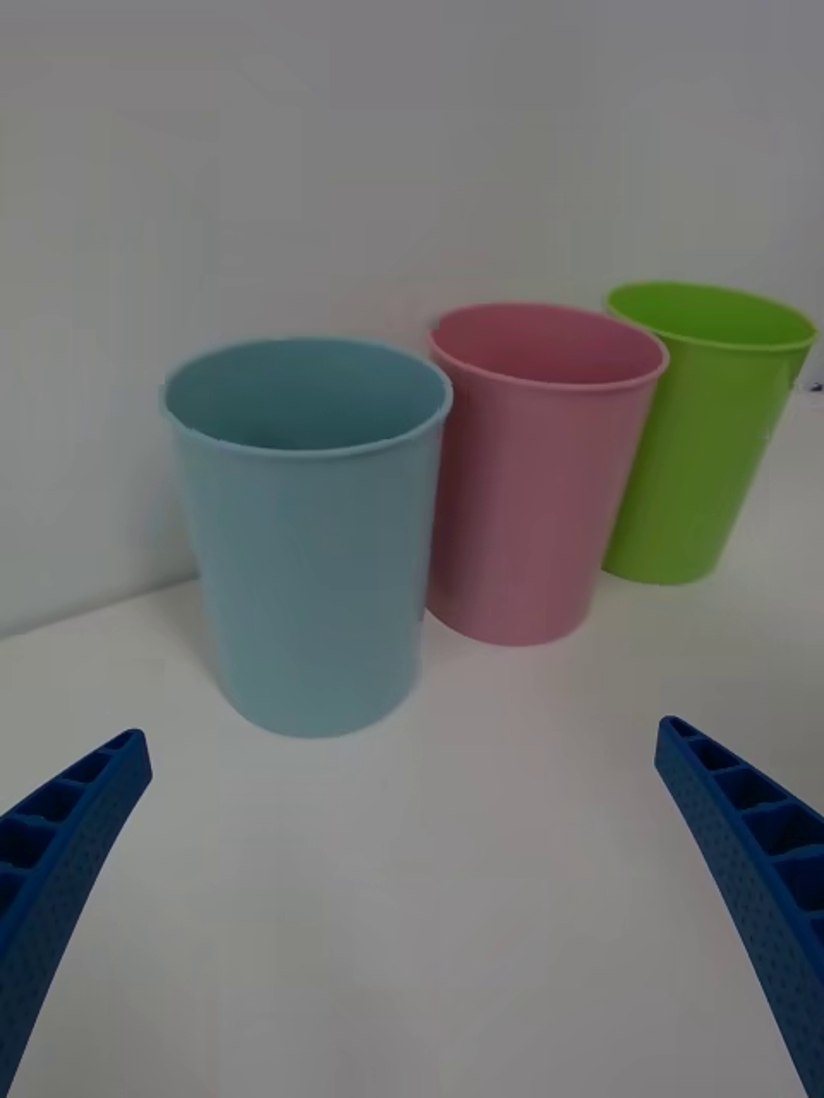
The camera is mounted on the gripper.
Prompt: Edge to edge, how wide is the blue bin at (309, 505)?
Response: approximately 14.0 centimeters

Prompt: How long is it, the blue bin at (309, 505)?
Response: approximately 26.1 centimeters

Prompt: What depth would a depth sensor at the camera report for the pink bin at (541, 436)?
Response: approximately 41.9 centimeters

Prompt: Give me the range from the camera to the blue bin at (309, 505).
Response: approximately 33.6 centimeters

